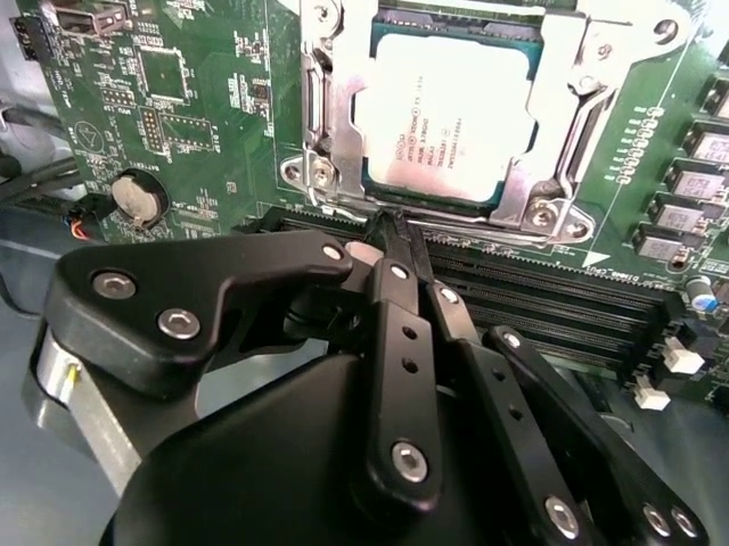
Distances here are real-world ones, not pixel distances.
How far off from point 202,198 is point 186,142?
0.076 feet

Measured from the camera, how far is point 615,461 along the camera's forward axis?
90mm

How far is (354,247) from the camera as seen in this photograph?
132mm

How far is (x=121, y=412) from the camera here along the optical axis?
68 millimetres

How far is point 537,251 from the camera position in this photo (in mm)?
151

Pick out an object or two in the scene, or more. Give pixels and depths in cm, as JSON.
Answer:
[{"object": "cpu", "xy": [450, 120], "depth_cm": 12.4}, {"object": "green motherboard", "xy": [195, 102], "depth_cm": 15.2}]

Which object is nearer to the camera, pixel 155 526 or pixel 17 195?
pixel 155 526

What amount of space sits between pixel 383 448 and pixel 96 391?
45 mm

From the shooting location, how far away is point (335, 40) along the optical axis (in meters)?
0.121

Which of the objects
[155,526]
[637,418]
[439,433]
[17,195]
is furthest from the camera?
[17,195]

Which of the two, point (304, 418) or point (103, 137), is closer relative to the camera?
point (304, 418)

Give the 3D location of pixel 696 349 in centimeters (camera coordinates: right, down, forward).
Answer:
(10.1, 2.5, 13.6)

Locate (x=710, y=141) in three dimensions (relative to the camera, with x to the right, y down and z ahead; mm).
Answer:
(86, -32, 111)

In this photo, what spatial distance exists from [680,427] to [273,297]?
15.7 centimetres

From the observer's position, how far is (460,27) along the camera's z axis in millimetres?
111

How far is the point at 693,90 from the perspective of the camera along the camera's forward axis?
111 millimetres

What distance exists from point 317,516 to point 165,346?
3.3cm

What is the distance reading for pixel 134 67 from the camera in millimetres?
150
